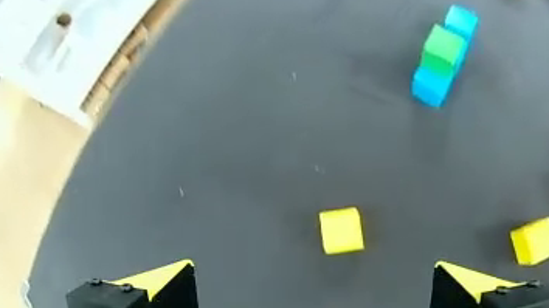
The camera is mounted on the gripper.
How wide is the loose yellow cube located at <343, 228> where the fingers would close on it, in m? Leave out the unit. 0.033
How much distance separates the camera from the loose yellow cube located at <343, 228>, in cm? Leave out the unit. 25.3
